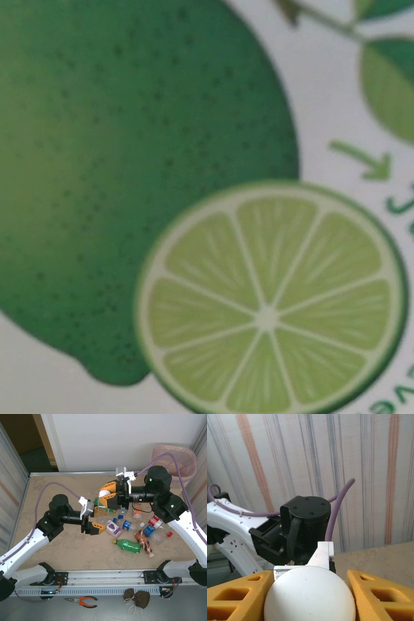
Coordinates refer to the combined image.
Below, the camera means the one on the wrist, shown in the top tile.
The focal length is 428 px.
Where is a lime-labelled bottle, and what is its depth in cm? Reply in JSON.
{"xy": [201, 271], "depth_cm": 3.8}
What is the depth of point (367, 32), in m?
0.032
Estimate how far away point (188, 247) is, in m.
0.037
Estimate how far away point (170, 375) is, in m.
0.042
